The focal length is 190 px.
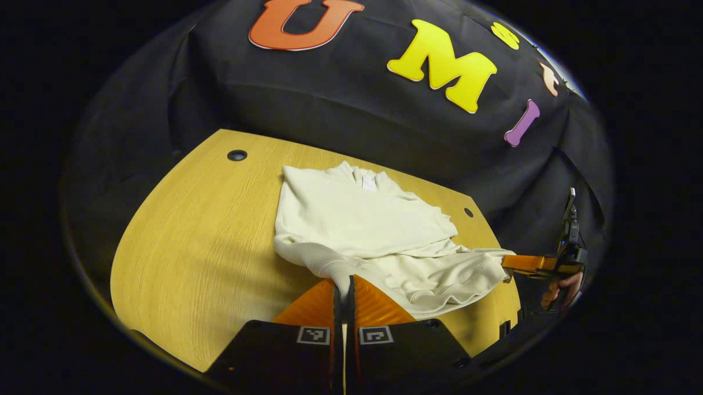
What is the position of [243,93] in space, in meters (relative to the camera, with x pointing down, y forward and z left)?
(-0.350, 0.392, 0.311)

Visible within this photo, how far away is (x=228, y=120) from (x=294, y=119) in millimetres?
231

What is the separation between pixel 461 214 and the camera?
57.6 cm

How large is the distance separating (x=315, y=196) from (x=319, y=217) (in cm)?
5.4

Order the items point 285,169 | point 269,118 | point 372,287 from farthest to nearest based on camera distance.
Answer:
point 269,118 → point 285,169 → point 372,287

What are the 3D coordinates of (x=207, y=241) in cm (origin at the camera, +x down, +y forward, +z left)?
(7.8, 22.1, 23.0)

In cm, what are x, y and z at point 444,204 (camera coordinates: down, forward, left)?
(2.4, 58.4, -32.2)

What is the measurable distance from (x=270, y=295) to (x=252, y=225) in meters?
0.14

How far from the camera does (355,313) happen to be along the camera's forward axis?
0.288 ft

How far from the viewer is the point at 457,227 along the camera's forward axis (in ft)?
1.66

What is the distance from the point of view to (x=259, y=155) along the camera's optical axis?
0.43 m

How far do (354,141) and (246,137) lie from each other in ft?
1.10

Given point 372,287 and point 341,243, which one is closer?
point 372,287

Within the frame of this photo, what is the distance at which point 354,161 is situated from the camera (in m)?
0.57

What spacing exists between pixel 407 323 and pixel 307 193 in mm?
308

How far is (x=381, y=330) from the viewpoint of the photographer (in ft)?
0.21

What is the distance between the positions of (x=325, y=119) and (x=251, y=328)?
21.37 inches

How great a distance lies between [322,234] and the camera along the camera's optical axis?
0.30 meters

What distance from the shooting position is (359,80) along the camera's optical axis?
402mm

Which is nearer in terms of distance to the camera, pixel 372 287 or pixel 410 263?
pixel 372 287

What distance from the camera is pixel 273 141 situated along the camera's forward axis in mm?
504

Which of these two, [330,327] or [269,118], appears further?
[269,118]

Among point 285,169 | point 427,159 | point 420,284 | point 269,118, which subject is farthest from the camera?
point 427,159
